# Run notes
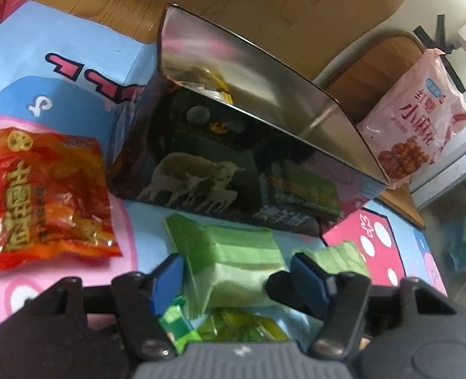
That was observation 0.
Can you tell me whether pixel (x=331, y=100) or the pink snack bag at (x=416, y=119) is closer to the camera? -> pixel (x=331, y=100)
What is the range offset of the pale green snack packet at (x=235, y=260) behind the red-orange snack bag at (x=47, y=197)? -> 3.1 cm
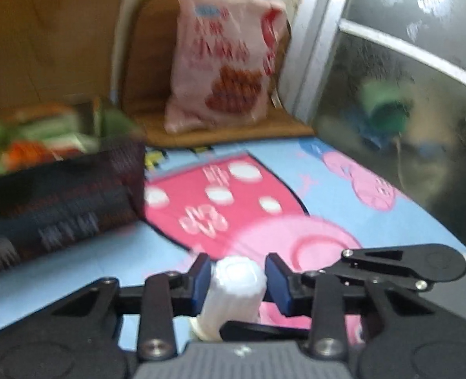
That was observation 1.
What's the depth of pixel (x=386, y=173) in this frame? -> 59.8 cm
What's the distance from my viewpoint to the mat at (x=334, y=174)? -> 42.7 cm
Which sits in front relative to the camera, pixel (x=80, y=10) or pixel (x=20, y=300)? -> pixel (x=20, y=300)
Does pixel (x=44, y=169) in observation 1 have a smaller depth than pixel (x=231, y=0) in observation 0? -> yep
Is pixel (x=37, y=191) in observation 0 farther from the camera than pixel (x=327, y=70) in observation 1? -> nope
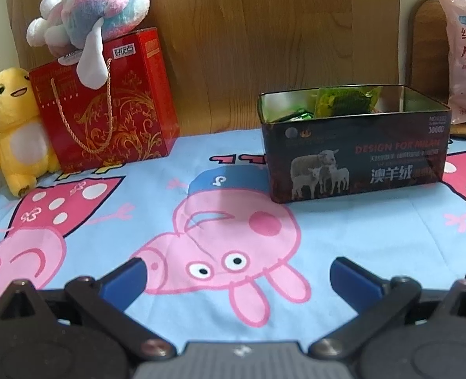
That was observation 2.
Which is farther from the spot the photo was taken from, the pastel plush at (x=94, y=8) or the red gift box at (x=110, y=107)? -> the red gift box
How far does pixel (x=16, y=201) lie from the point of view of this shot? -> 40.2 cm
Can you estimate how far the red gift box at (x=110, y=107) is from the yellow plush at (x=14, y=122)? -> 18.5 cm
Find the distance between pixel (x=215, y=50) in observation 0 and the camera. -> 23.0 cm
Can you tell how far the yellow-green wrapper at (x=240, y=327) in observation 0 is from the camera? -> 15.0 cm
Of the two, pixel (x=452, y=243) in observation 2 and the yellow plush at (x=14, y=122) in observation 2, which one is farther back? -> the yellow plush at (x=14, y=122) in observation 2
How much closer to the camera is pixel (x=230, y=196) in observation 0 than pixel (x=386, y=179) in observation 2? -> 8.8 cm
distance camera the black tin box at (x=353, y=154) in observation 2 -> 26.3 cm
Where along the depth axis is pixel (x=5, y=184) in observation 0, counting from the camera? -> 11.9 cm
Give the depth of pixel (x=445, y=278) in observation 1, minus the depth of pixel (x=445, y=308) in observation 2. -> 6.7 cm
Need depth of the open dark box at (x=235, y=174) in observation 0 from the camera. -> 17.1 cm
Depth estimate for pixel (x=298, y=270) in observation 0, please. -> 12.8 cm
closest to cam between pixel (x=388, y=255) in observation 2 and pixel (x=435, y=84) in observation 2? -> pixel (x=388, y=255) in observation 2
